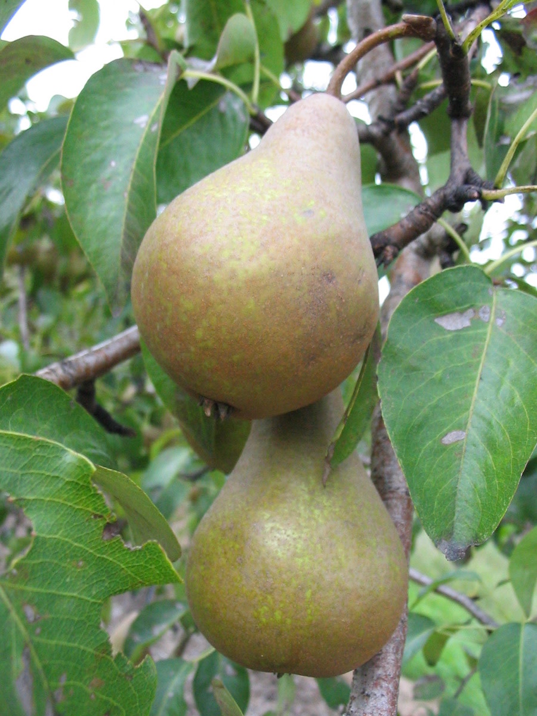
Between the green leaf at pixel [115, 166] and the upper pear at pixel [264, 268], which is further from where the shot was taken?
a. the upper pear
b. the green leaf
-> b
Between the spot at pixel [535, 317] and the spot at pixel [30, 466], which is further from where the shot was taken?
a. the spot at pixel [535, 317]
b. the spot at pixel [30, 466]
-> a
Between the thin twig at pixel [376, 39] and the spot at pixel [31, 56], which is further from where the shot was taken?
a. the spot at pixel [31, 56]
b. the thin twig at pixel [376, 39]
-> a
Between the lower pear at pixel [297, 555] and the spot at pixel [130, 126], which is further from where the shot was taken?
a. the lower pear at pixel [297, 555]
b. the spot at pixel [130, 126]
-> b
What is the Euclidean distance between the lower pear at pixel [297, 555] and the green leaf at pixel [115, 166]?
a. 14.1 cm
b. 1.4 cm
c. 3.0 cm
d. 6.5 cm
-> a
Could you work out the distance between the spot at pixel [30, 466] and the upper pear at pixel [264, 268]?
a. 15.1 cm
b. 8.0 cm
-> b
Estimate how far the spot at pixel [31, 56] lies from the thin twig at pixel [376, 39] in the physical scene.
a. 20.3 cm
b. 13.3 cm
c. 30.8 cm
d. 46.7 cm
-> b
